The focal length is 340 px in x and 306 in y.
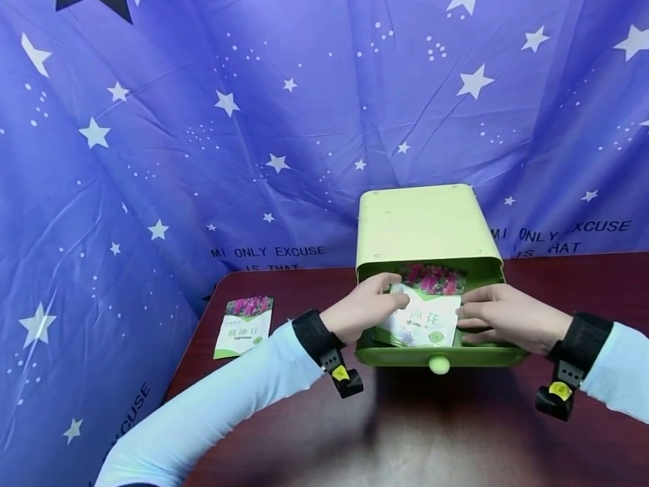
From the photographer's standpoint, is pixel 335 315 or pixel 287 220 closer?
pixel 335 315

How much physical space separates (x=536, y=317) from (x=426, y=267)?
0.682 feet

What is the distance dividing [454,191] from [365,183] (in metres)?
0.160

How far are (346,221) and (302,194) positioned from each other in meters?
0.109

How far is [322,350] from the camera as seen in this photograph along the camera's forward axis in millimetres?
342

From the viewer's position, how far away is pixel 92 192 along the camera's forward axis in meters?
0.455

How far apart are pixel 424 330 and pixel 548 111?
1.361ft

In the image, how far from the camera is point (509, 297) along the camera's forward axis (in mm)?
355

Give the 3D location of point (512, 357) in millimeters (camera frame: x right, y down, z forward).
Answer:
(219, 148, 389)

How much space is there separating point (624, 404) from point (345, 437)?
358 mm

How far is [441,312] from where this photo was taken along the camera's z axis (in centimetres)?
46.0

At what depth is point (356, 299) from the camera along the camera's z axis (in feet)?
1.210

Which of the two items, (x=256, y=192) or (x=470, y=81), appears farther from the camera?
(x=256, y=192)

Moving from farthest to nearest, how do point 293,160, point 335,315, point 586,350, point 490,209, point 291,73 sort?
1. point 490,209
2. point 293,160
3. point 291,73
4. point 335,315
5. point 586,350

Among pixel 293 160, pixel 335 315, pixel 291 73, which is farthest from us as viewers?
pixel 293 160

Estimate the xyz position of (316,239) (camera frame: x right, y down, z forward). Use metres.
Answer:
(-0.017, -0.010, 0.738)

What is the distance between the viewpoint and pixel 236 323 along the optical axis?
70.2cm

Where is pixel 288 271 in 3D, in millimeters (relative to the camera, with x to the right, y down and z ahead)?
(-86, 76, 827)

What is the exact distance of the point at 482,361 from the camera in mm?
395

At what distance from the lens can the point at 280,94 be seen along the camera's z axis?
51.4 centimetres

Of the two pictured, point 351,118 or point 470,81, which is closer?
point 470,81

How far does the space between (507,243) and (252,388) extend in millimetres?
606

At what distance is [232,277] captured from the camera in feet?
2.670
